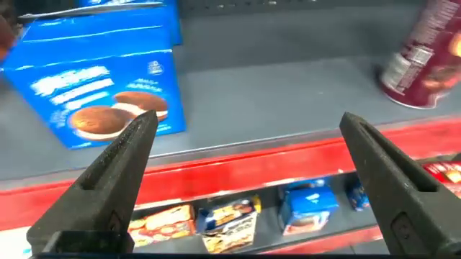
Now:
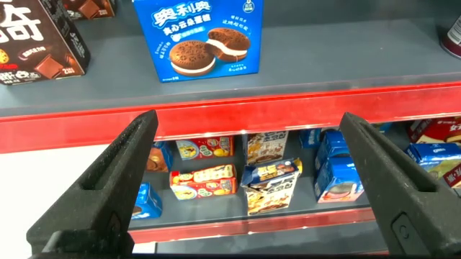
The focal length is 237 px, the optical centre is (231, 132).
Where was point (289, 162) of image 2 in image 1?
[247, 201]
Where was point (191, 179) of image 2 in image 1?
[144, 226]
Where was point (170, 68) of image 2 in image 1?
[77, 135]
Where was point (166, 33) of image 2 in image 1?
[60, 101]
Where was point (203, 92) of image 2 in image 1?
hidden
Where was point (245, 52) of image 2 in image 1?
[166, 112]
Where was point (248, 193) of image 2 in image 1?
[205, 239]
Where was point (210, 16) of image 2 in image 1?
[112, 80]
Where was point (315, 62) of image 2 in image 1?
[250, 114]
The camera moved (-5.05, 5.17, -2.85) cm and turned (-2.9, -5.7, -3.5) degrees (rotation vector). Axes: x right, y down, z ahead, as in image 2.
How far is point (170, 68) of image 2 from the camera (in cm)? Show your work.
Match in image 1: (77, 135)
Lens distortion: small
With the camera's turn undone = (77, 135) rotated by (2.9, 5.7, 3.5) degrees = (109, 115)
Disparity in x = 109 − 170 = -61 px
Pixels from centre = 109 − 231 = -122 px
Depth = (focal length × move right − pixels from centre × move ahead) ÷ disparity = (237 × (-5.05) − (-122) × (-2.85)) ÷ (-61) = (-1196.85 − 347.7) ÷ (-61) = -1544.55 ÷ (-61) = 25.3 cm
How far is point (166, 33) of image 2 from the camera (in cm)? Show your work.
Match in image 1: (60, 101)
Lens distortion: small
With the camera's turn undone = (60, 101) rotated by (2.9, 5.7, 3.5) degrees = (95, 82)
Disparity in x = 95 − 166 = -71 px
Pixels from centre = 95 − 231 = -136 px
Depth = (focal length × move right − pixels from centre × move ahead) ÷ disparity = (237 × (-5.05) − (-136) × (-2.85)) ÷ (-71) = (-1196.85 − 387.6) ÷ (-71) = -1584.45 ÷ (-71) = 22.3 cm
